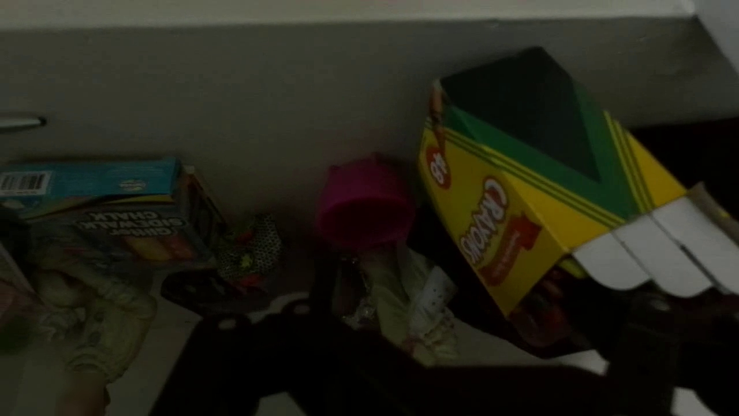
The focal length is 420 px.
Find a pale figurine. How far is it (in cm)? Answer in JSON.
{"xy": [399, 294], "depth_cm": 29.5}
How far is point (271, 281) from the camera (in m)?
0.259
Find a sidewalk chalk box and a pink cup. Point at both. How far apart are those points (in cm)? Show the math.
Sidewalk chalk box: pixel (116, 213), depth: about 21.8 cm
Pink cup: pixel (366, 202), depth: about 24.6 cm
Gap across the image: about 12.9 cm
Depth gap = 24.6 - 21.8 = 2.8 cm
Distance = sqrt(gap across the image^2 + depth gap^2) = sqrt(12.9^2 + 2.8^2) = 13.2 cm
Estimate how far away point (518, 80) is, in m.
0.173
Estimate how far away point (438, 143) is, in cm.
18.2
